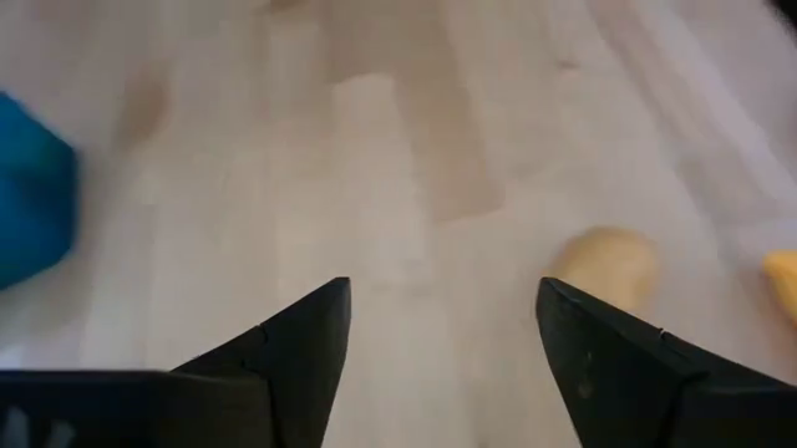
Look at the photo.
Q1. Would a move to the left bring the gripper in line with the potato located at (607, 266)?
A: Yes B: No
A1. B

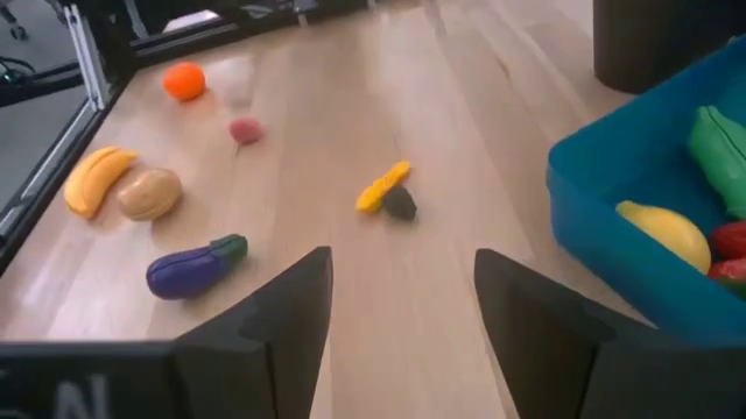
Q2. Would a move to the left bring the gripper in line with the green cucumber located at (717, 147)?
A: No B: Yes
A2. A

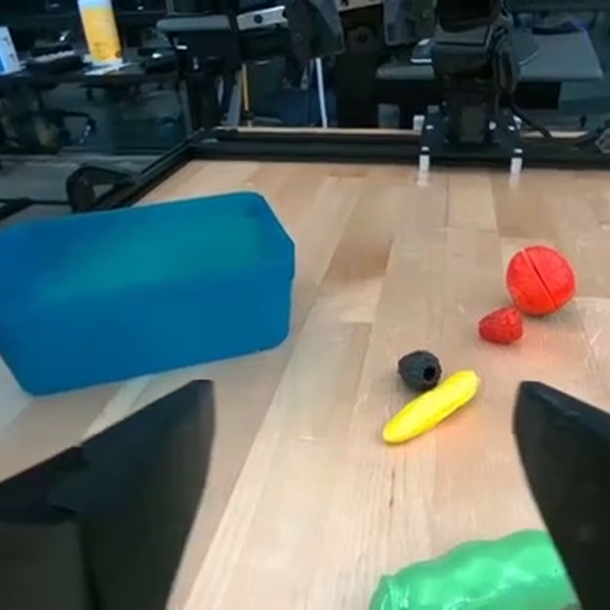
Q3. Would a move to the left bring the gripper in line with the cucumber located at (483, 575)?
A: Yes B: No
A3. B

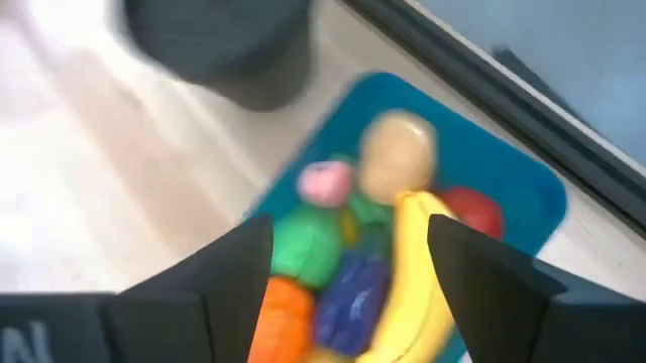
Q4. Would a move to the left bring the gripper in line with the banana located at (419, 277)?
A: No B: Yes
A4. A

